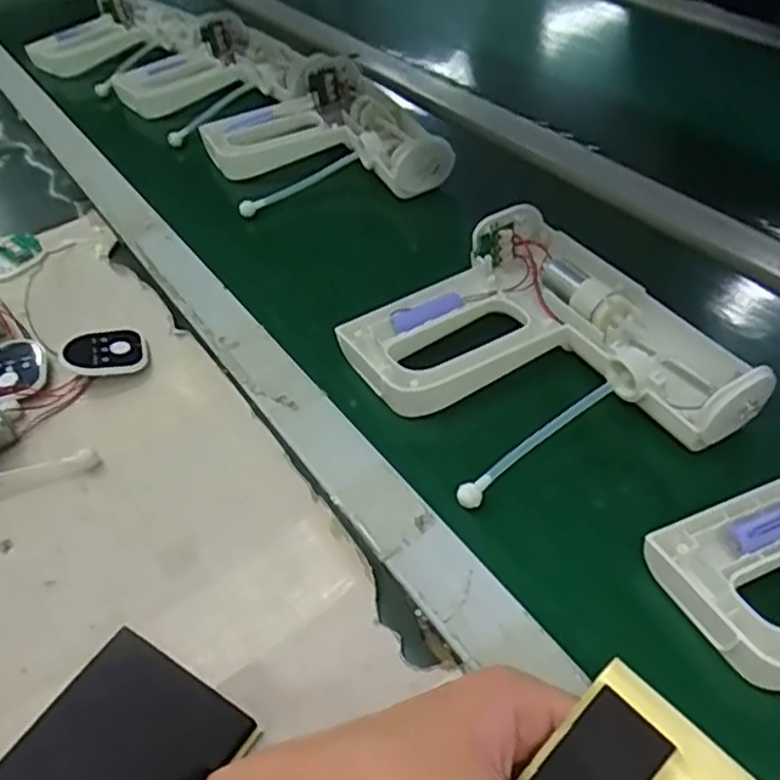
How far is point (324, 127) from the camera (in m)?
0.664
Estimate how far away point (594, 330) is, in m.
0.427
